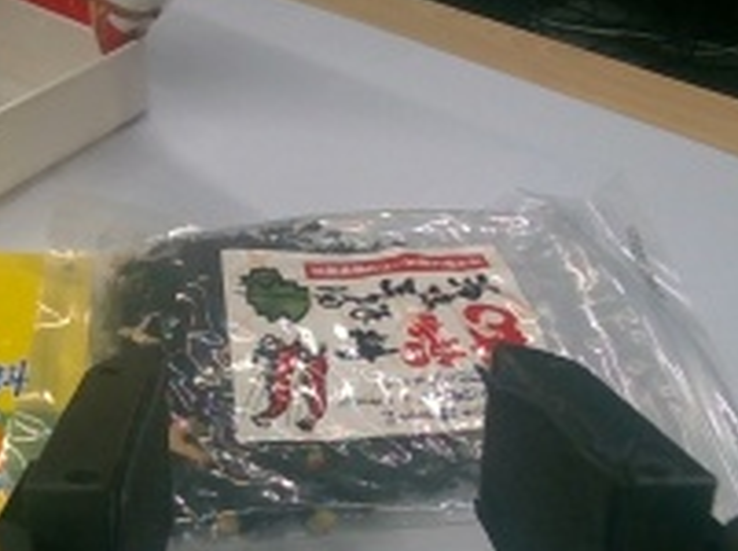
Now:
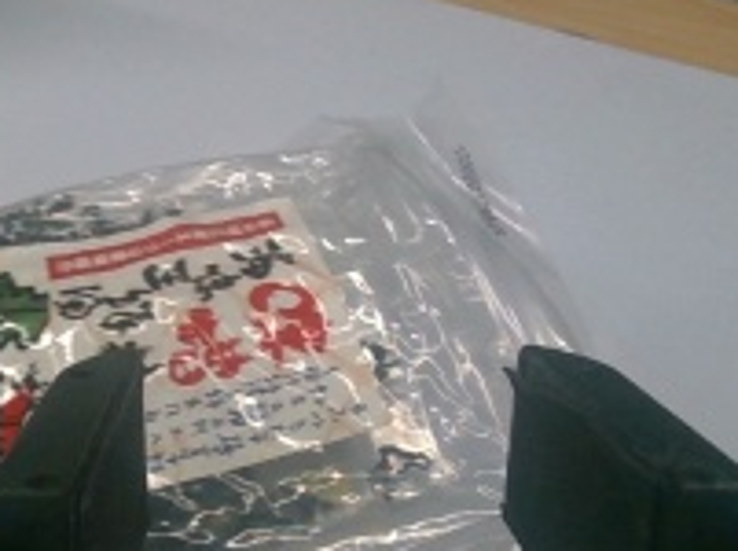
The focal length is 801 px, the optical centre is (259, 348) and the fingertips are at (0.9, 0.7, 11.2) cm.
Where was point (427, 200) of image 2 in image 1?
[604, 262]
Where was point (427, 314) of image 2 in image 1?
[604, 345]
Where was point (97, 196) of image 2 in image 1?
[339, 224]
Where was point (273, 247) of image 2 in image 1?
[483, 280]
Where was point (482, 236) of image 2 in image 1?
[648, 296]
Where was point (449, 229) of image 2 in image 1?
[621, 287]
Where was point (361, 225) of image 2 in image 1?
[552, 274]
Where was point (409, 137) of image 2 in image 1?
[588, 214]
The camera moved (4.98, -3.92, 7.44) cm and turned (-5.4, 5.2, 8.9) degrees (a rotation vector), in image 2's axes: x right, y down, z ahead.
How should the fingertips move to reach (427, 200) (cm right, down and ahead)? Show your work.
Match in image 1: (604, 262)
Lens distortion: small
Without the rotation = (604, 262) rotated by (5.4, -5.2, -8.9) degrees = (503, 143)
Parallax in x = 503 - 427 = 76 px
Pixels from centre = 503 - 259 = 244 px
Depth = (focal length * move right - pixels from centre * move ahead) / parallax = (801 * 4.98 - 244 * 7.44) / 76 = (3988.98 - 1815.36) / 76 = 2173.62 / 76 = 28.6 cm
Right of the camera = (x - centre x) * depth / focal length = (427 - 259) * 28.6 / 801 = 6.0 cm
Down from the camera = (y - centre y) * depth / focal length = (200 - 348) * 28.6 / 801 = -5.3 cm
Offset = (right, down, depth) - fingertips = (6.0, -5.3, 28.6) - (0.9, 0.7, 11.2) = (5.1, -6.0, 17.4) cm
Between the fingers? no
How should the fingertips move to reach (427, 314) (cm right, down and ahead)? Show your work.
Match in image 1: (604, 345)
Lens distortion: small
Without the rotation = (604, 345) rotated by (5.4, -5.2, -8.9) degrees = (513, 224)
Parallax in y = 224 - 314 = -90 px
Pixels from centre = 224 - 348 = -124 px
Depth = (focal length * move down - pixels from centre * move ahead) / parallax = (801 * (-3.92) - (-124) * 7.44) / (-90) = (-3139.92 - (-922.56)) / (-90) = -2217.36 / (-90) = 24.6 cm
Right of the camera = (x - centre x) * depth / focal length = (427 - 259) * 24.6 / 801 = 5.2 cm
Down from the camera = (y - centre y) * depth / focal length = (314 - 348) * 24.6 / 801 = -1.0 cm
Offset = (right, down, depth) - fingertips = (5.2, -1.0, 24.6) - (0.9, 0.7, 11.2) = (4.3, -1.7, 13.4) cm
Between the fingers? no
